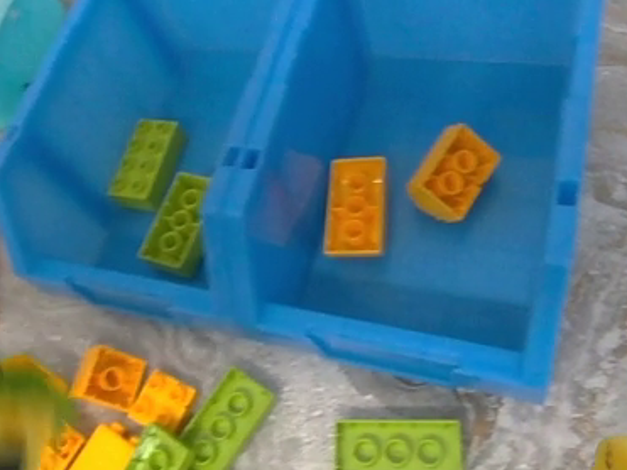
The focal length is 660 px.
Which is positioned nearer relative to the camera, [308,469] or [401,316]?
[308,469]

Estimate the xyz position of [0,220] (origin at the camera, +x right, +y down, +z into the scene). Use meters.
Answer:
(-0.182, -0.008, 0.369)

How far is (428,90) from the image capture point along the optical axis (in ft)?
1.466

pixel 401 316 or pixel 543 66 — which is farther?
pixel 543 66

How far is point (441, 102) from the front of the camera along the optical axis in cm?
44.0

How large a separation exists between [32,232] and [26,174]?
3.6 cm

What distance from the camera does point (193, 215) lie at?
0.422 m

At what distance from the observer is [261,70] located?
0.343 m

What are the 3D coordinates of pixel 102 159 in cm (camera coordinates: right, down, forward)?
(-14.5, -5.1, 44.1)

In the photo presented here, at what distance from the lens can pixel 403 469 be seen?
338mm

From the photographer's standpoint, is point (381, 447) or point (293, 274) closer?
point (381, 447)

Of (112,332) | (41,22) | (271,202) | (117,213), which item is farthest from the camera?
(41,22)

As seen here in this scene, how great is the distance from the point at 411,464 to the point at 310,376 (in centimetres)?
7.5

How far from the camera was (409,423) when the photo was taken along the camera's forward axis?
345mm

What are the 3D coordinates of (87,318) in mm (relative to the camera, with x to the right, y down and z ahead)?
(-151, 56, 430)

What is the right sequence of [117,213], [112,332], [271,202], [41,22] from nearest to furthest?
[271,202], [112,332], [117,213], [41,22]

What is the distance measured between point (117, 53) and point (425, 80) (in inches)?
8.27

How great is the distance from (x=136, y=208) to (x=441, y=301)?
0.218 m

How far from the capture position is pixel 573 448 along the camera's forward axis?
0.336 metres

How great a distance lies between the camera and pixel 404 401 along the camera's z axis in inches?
14.30

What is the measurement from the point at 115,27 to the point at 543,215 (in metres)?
0.298

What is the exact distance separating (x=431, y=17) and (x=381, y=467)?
0.272 metres

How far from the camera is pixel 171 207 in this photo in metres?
0.431
